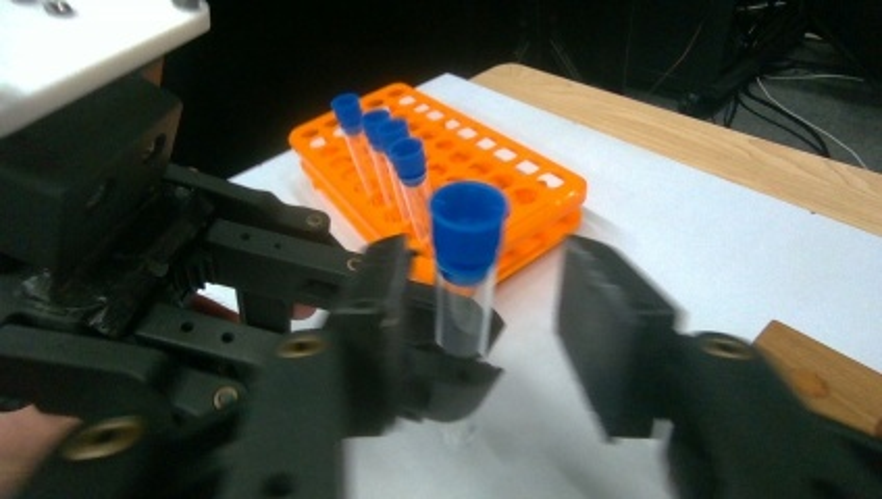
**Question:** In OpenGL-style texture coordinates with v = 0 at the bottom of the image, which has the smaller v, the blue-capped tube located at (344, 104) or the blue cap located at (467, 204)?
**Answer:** the blue cap

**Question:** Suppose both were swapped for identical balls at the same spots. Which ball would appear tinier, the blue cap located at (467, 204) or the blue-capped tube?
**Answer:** the blue-capped tube

